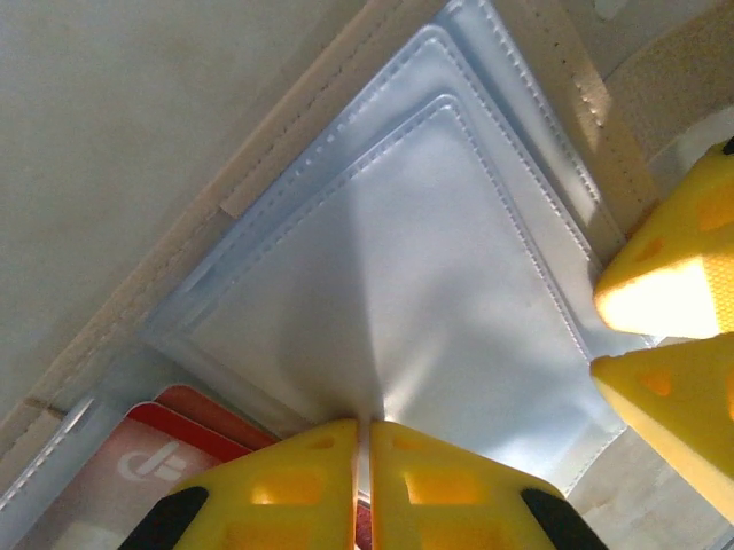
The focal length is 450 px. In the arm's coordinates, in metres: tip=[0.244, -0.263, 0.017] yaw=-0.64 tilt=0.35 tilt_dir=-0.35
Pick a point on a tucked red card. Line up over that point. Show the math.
Tucked red card: pixel (138, 470)
Going straight down, the gripper lands at: (363, 443)
Offset right in the image ≈ -0.044 m
Offset up in the image ≈ 0.004 m
Image right, in the arm's axes = (cos(yaw), sin(yaw)) = (cos(-0.64), sin(-0.64)) = (0.802, -0.597)
Image up, in the arm's axes = (-sin(yaw), cos(yaw)) = (0.597, 0.802)
Move = offset right · image right + offset up · image up = -0.044 · (0.802, -0.597) + 0.004 · (0.597, 0.802) = (-0.033, 0.029) m
Goal = tip + move = (0.244, -0.263) + (-0.033, 0.029) = (0.211, -0.234) m
Length of the move = √((-0.033)² + 0.029²) = 0.044 m
Lined up before moving (within 0.02 m)? 0.044 ≥ 0.02, so no
